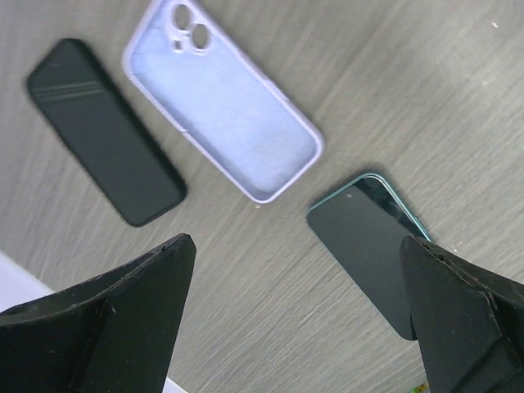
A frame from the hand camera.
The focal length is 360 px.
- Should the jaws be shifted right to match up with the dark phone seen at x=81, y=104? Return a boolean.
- false
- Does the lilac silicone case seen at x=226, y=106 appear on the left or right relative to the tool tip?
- left
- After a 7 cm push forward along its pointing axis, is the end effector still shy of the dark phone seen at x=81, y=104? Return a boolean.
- true
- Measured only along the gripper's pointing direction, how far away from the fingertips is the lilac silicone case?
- about 13.6 cm
